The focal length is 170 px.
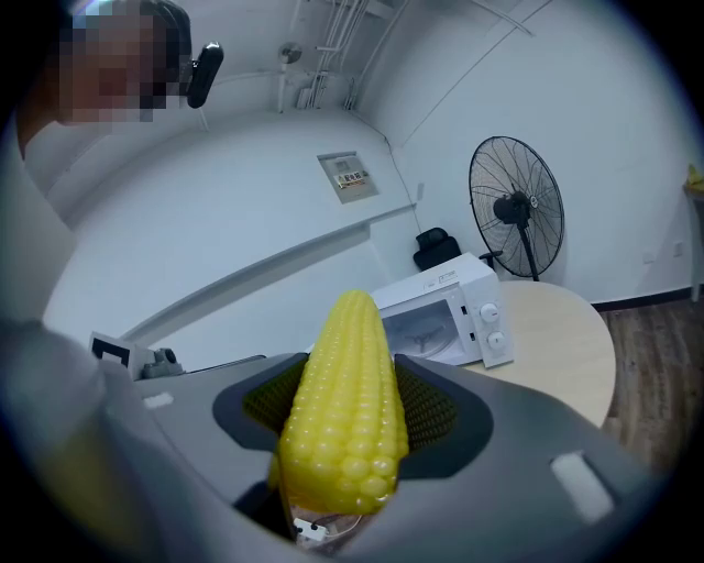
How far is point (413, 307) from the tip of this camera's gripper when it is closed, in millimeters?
350

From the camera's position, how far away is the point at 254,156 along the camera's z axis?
1.119 meters

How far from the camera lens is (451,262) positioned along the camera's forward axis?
1.746 feet

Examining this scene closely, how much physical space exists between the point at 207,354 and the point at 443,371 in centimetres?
151.6

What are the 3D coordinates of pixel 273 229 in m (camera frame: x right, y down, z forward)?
(-0.577, -0.346, 1.118)

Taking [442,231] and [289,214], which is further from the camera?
[442,231]

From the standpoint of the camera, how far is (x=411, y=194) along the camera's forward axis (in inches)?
64.11

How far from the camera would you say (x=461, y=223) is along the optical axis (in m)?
1.376

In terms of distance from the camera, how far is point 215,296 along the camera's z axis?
1.026 meters

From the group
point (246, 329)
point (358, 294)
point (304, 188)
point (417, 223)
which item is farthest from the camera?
point (417, 223)

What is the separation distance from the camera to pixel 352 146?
4.875 ft

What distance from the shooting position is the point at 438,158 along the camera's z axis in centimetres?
126.7

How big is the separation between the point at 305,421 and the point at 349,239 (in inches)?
58.30

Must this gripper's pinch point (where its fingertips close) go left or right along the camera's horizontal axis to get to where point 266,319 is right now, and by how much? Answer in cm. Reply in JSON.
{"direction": "left", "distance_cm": 63.7}

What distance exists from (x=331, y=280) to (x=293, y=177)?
0.931m

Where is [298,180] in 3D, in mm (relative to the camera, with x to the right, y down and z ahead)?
(-449, -798, 1234)

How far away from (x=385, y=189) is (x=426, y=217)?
1.706 feet

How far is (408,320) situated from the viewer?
2.344ft

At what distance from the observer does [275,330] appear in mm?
1154

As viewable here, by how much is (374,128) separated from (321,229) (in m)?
1.606

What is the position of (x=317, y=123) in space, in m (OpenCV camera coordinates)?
(-0.378, -1.641, 1.384)

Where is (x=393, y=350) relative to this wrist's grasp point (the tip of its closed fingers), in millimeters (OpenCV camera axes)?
(160, 225, 482)

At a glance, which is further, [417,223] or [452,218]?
[417,223]

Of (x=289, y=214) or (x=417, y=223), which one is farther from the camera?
(x=417, y=223)

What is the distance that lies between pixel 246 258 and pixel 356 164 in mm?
1374

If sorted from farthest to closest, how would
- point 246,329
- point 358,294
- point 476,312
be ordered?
point 246,329 → point 476,312 → point 358,294

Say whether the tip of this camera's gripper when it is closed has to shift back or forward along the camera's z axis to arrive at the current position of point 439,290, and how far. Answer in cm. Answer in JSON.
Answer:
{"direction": "forward", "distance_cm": 26.5}
